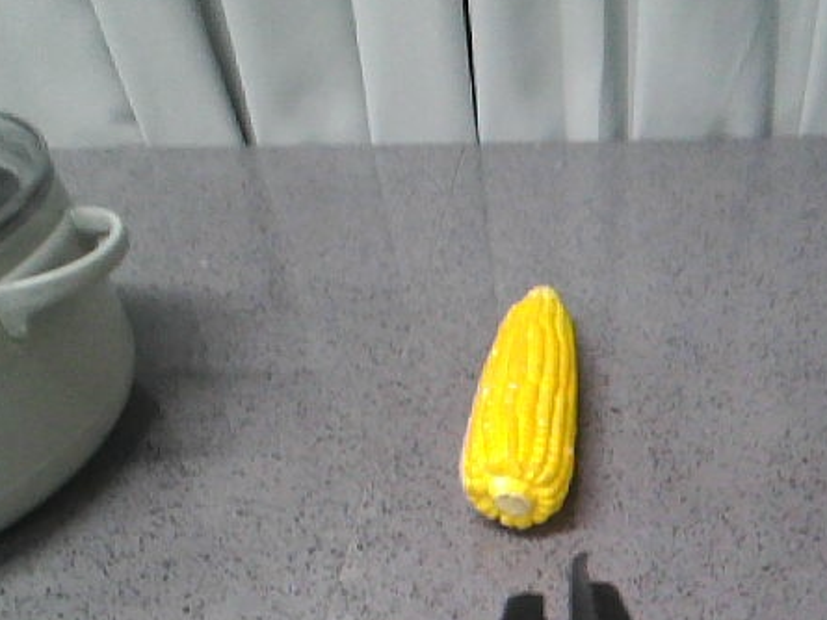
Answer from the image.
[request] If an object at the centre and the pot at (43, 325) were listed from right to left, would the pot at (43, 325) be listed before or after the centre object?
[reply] After
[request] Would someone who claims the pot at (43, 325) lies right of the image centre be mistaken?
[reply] Yes
